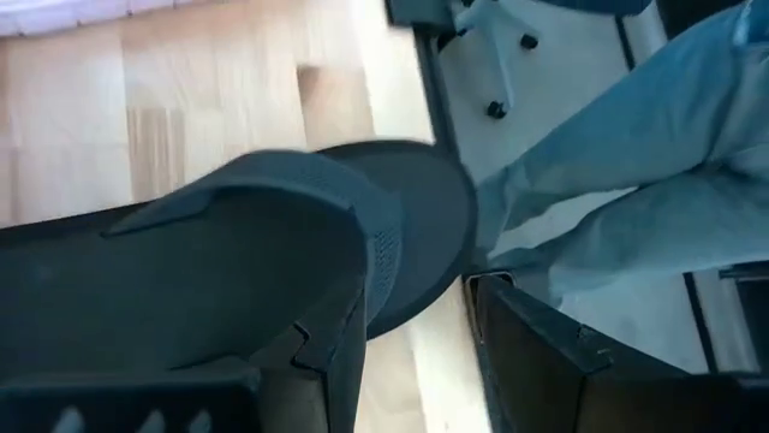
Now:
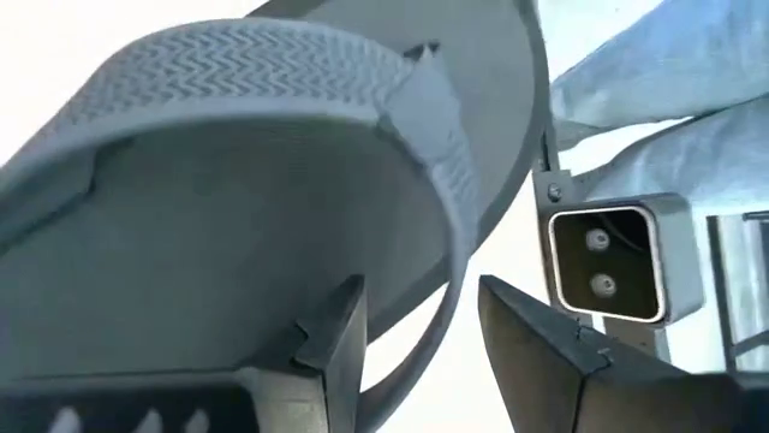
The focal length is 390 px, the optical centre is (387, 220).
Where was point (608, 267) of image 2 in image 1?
hidden
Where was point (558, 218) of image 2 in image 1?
[471, 280]
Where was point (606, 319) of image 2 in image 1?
hidden
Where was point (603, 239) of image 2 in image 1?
hidden
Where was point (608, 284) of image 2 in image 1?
hidden
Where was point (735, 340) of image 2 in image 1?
hidden
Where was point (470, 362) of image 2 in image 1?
[415, 379]
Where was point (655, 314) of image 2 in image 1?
hidden
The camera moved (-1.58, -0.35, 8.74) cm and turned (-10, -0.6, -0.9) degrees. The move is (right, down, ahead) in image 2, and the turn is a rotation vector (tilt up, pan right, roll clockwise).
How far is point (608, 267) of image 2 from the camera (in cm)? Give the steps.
Match in image 1: hidden, so can't triangulate
Depth ≈ 14.5 cm
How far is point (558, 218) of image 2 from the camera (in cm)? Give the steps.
Match in image 1: (471, 280)
Lens distortion: small
With the camera's turn undone = (471, 280) rotated by (10, 0.6, 0.9) degrees = (474, 213)
Parallax in x = 474 - 558 = -84 px
Pixels from centre = 474 - 387 = 87 px
Depth = (focal length × move right - pixels from centre × move ahead) / parallax = (390 × (-1.58) - 87 × 8.74) / (-84) = (-616.2 - 760.38) / (-84) = -1376.58 / (-84) = 16.4 cm
